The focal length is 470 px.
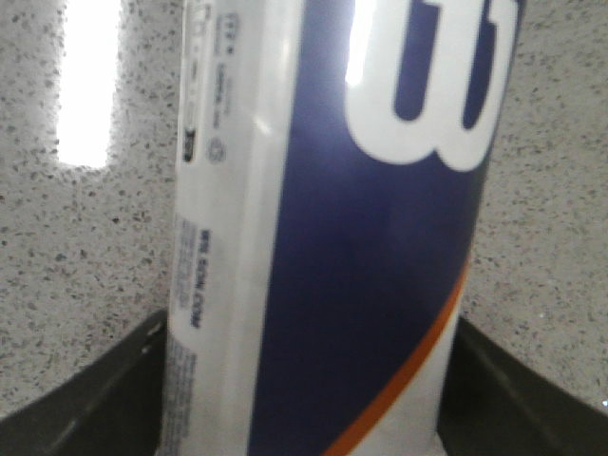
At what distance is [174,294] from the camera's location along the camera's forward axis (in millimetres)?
86

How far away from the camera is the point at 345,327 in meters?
0.077

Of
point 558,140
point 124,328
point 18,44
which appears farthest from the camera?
point 558,140

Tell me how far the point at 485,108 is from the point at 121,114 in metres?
0.127

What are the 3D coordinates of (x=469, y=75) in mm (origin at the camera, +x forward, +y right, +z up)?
(78, 28, 23)

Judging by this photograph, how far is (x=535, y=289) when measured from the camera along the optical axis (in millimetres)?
218

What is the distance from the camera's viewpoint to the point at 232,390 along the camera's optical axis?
7.8 cm

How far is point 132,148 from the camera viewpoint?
0.167m

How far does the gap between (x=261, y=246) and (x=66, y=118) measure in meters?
0.120

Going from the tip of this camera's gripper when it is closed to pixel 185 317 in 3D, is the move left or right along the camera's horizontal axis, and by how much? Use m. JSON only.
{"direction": "left", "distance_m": 0.023}

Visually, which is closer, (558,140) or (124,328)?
(124,328)

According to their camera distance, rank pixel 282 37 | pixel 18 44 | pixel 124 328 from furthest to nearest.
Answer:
pixel 124 328 → pixel 18 44 → pixel 282 37

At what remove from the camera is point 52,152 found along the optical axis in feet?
0.530

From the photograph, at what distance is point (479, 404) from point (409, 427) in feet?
0.046

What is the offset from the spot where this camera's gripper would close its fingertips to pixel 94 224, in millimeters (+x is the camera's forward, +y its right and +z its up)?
(52, -77, 29)

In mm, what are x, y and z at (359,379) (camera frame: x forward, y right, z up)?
(80, 10, -28)

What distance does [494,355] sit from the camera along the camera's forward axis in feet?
0.273

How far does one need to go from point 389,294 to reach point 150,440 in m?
0.042

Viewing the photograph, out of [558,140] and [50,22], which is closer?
[50,22]

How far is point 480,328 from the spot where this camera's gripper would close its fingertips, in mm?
126

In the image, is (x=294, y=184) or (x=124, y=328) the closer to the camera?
(x=294, y=184)

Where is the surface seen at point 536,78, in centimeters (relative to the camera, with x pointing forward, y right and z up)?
(20.0, 10.0, 5.9)

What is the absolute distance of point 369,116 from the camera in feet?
0.240

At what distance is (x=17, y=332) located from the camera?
16.9cm

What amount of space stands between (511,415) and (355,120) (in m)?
0.050

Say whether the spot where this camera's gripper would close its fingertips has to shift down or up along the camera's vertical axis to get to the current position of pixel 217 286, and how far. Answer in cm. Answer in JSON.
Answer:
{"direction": "up", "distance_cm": 2.1}
